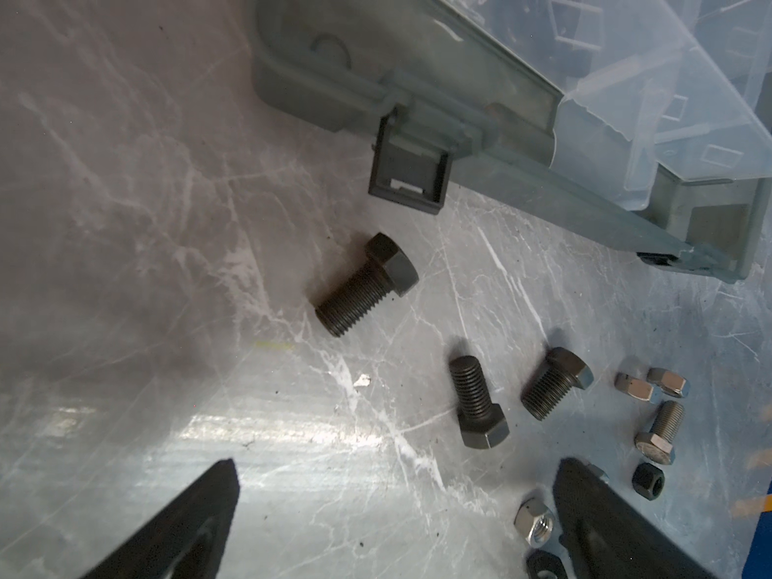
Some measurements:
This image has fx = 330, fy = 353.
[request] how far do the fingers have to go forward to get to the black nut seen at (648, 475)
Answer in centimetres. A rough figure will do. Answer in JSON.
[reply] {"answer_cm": 12}
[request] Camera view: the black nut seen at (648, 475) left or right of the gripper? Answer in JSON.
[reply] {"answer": "right"}
